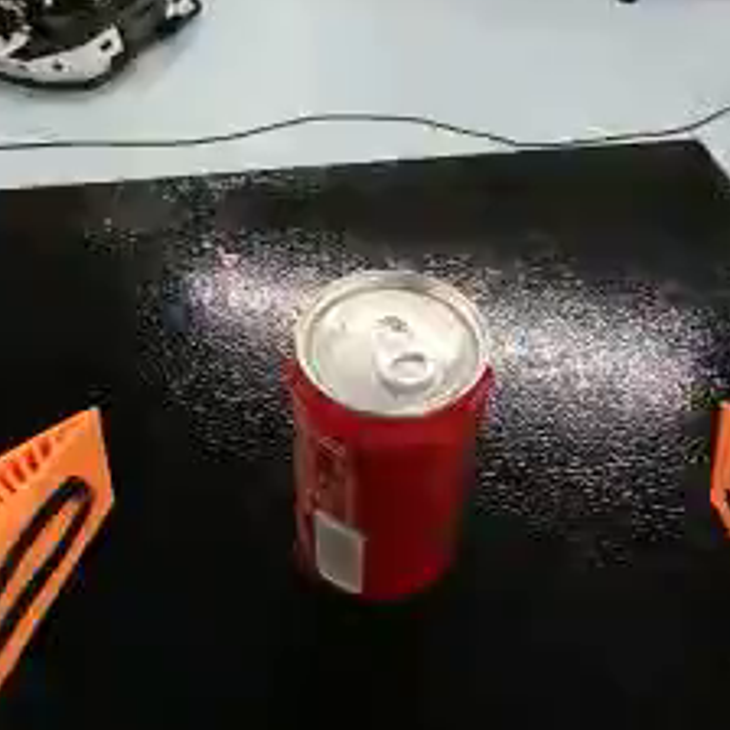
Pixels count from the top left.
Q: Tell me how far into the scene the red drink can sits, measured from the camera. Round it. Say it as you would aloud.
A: Twenty-one centimetres
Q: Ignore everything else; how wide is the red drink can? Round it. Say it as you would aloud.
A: Five centimetres
